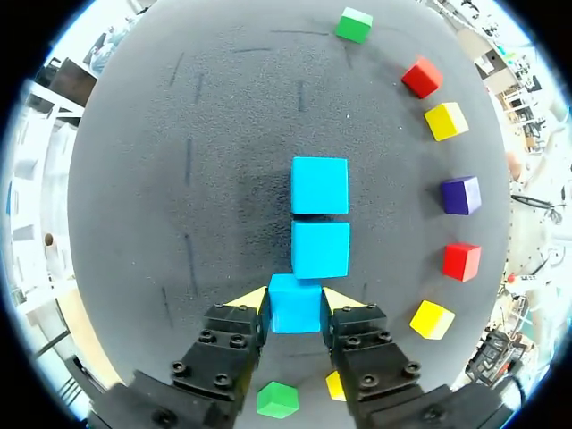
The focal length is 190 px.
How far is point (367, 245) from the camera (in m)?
0.131
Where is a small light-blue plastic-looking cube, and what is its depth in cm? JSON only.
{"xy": [320, 192], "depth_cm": 9.6}
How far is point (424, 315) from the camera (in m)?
0.130
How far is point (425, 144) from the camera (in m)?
0.133
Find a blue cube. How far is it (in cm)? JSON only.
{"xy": [320, 243], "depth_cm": 9.8}
